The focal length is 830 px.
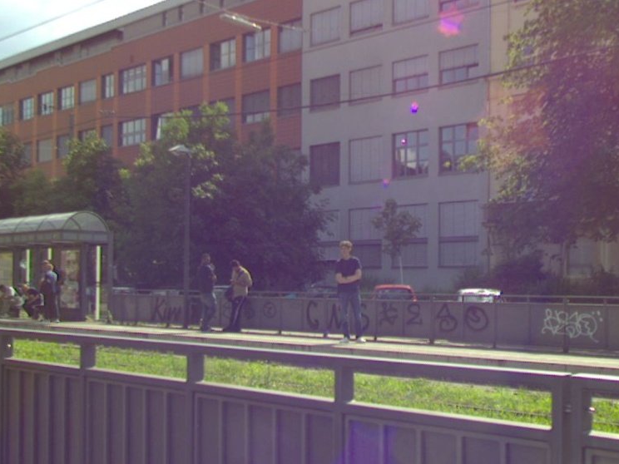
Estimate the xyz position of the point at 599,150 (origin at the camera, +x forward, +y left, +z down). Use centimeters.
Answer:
(2400, -847, -232)

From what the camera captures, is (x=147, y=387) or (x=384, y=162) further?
(x=384, y=162)

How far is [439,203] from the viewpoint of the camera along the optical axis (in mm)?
46682

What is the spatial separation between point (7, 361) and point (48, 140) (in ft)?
210

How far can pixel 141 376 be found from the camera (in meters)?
13.5

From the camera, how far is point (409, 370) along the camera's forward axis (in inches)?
526

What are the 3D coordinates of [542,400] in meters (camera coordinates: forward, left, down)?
(10.40, -2.97, 2.09)

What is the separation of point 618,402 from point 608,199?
16594 mm

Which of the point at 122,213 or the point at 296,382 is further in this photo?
the point at 122,213

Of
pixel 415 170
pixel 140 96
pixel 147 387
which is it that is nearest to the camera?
pixel 147 387

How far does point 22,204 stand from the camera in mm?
53609

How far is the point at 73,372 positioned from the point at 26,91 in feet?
235

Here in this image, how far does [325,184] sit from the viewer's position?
53.1m

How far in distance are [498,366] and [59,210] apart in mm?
38018

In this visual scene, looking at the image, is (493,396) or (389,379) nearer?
(493,396)

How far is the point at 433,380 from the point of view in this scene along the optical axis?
13.0m

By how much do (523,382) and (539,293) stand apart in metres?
16.6

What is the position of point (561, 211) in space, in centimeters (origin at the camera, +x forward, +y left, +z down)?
(2805, -862, -68)

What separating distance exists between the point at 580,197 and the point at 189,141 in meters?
22.9

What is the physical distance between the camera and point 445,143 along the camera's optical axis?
47.9 metres

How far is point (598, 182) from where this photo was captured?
23.8 m

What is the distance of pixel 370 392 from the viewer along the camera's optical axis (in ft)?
37.2

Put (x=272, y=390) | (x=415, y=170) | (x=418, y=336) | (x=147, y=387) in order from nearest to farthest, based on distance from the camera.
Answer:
(x=272, y=390) < (x=147, y=387) < (x=418, y=336) < (x=415, y=170)
